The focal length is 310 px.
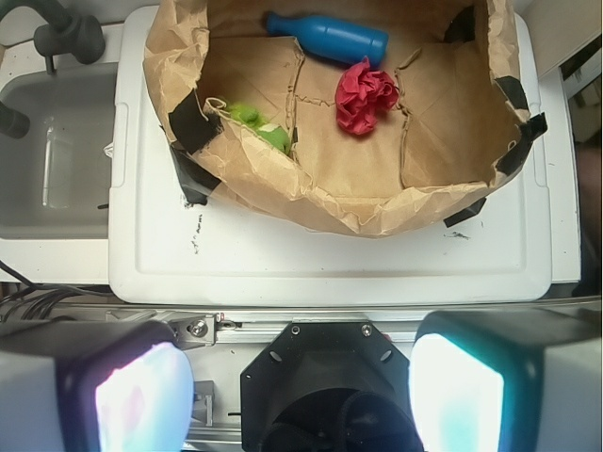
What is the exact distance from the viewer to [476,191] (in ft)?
0.518

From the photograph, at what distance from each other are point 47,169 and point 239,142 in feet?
1.152

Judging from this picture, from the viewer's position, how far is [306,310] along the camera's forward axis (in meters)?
0.281

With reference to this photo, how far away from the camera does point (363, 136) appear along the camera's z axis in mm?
289

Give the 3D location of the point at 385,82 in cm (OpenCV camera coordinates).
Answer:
(8.3, -12.4, 25.4)

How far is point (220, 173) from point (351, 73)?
0.145 m

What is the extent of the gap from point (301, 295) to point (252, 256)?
5.7 centimetres

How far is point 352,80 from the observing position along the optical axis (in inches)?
9.58

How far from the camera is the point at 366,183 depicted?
0.934 feet

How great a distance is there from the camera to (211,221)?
0.288 metres

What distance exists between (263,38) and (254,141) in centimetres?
18.6

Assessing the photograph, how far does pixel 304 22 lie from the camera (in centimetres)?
27.6

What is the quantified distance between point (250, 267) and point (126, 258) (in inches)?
4.59

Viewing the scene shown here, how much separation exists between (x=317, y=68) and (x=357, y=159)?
9.8cm

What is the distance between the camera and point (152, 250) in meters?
0.288

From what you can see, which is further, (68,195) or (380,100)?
(68,195)

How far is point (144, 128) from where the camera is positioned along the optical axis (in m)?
0.297

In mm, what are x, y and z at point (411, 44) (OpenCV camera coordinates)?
(122, -183, 293)

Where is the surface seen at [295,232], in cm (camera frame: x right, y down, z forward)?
(0.8, 0.1, 28.6)

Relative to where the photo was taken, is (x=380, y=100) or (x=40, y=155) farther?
(x=40, y=155)
